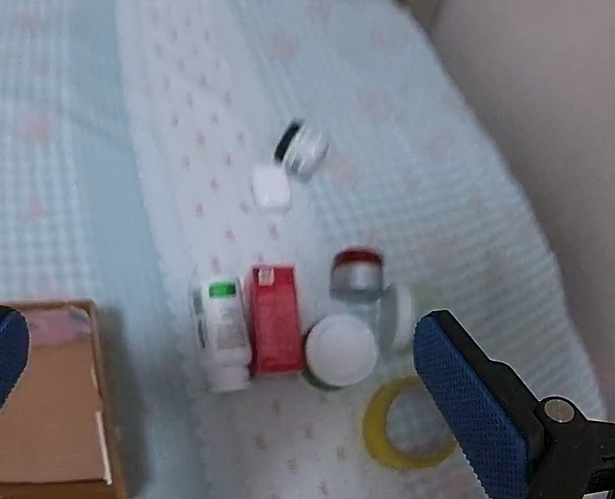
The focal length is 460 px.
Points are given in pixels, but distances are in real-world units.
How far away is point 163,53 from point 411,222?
0.380 m

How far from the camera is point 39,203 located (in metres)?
0.384

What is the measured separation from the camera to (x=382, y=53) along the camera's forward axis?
27.07 inches

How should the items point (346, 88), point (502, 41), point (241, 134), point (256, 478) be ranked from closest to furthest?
1. point (256, 478)
2. point (241, 134)
3. point (346, 88)
4. point (502, 41)

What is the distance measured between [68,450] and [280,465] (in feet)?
0.537

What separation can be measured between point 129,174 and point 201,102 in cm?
13.9

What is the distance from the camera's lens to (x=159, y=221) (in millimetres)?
418

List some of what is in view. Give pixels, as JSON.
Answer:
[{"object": "cardboard box", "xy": [49, 416]}]

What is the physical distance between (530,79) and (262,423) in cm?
70.5

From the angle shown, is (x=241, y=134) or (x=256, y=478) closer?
(x=256, y=478)

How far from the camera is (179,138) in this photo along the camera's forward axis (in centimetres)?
47.7

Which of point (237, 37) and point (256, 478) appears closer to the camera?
point (256, 478)

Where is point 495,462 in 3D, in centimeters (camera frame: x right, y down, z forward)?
(3.9, 4.3, 7.9)

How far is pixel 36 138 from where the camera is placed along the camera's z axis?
0.417m

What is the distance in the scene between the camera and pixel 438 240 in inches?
19.99

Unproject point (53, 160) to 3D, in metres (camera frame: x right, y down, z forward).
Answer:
(-0.260, -0.089, 0.412)

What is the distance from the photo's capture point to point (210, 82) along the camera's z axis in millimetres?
536

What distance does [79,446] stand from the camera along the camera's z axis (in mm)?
288
